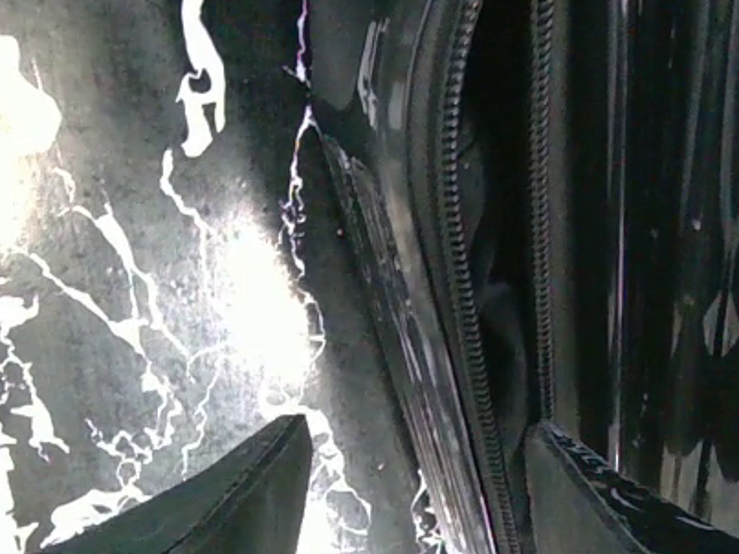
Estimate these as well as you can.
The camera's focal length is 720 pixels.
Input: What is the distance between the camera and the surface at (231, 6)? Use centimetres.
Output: 21.3 centimetres
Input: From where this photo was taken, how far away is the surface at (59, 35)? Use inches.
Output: 8.0 inches
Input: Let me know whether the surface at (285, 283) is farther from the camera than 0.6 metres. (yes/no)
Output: no
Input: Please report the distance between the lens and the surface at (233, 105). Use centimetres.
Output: 22.3 centimetres
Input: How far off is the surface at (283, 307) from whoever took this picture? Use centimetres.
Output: 25.1 centimetres
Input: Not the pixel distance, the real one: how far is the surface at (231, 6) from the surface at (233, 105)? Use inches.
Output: 1.1 inches
